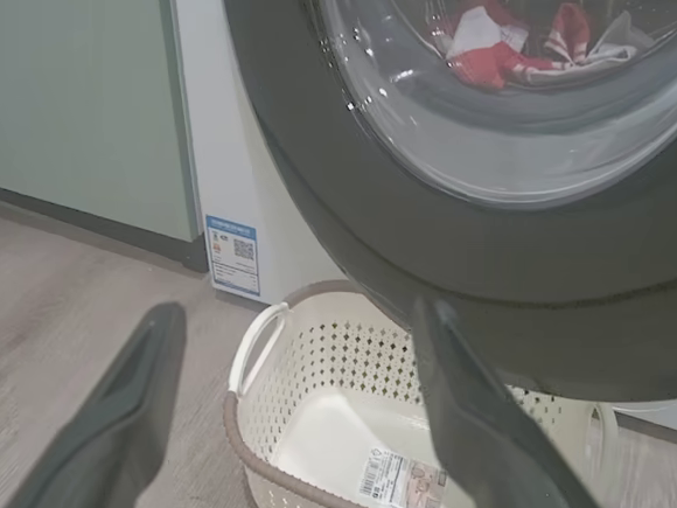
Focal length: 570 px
How far does point column 476, row 468 lie from the point of view of this shot? Report lengths in mm. Roughly is fine.
73
Please report the distance between the lens and the clothes at column 505, row 50. Report lengths in mm. Roughly is fine.
546
distance camera the washing machine at column 209, row 77
Report lengths in mm. Roughly is fine.
583
How far do you reckon the clothes at column 505, row 50 is from the washing machine at column 209, row 77? Report lengths in mm. Roughly is fine.
287
Give the depth of point column 613, row 74 relative to the camera. Report lengths in mm. Roughly is fine.
488
Quick one: point column 26, row 277 or point column 502, row 48, which is farther out from the camera?
point column 26, row 277
Where along the depth axis is point column 37, row 18, counting from the camera? Report lengths in mm. Roughly is fine.
631
Using depth, how far is point column 613, row 74 from point column 140, row 231? Report lengths in mm. Roughly is fine.
627
